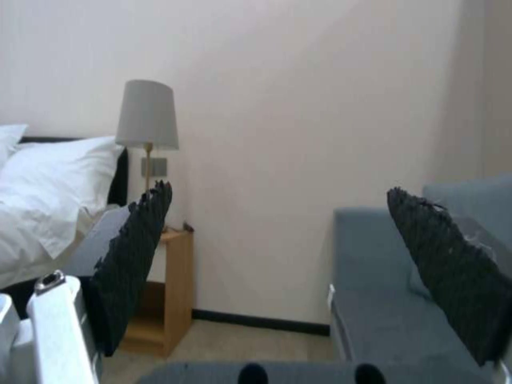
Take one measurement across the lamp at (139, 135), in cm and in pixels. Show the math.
Actual span ≈ 30.0 cm
Edges: (116, 137), (177, 132)
Span in pixels = sqrt((177 - 116)^2 + (137 - 132)^2) = 61 px
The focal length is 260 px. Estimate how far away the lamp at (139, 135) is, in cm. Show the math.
Depth = focal length * actual span / span in pixels = 260 * 30.0 / 61 = 127.9 cm
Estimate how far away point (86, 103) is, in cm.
171.6
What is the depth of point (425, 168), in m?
1.42
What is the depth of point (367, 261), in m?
1.32
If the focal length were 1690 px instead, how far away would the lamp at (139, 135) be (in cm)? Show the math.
Depth = focal length * actual span / span in pixels = 1690 * 30.0 / 61 = 831.1 cm
